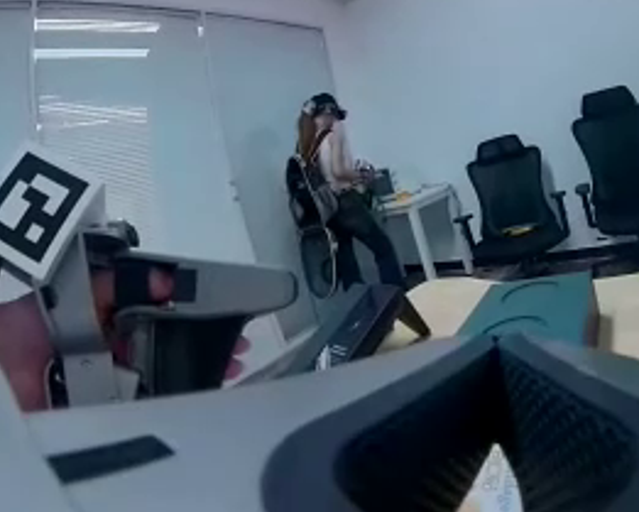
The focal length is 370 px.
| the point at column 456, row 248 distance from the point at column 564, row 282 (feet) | 8.7 |
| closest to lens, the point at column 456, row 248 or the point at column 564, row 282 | point at column 564, row 282 |
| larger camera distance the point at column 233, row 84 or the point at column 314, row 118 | point at column 233, row 84 |
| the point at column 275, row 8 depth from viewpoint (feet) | 9.3 |
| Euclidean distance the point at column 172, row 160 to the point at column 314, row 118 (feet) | 3.1 |
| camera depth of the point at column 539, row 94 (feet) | 6.4 |
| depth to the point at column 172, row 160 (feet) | 8.2 |
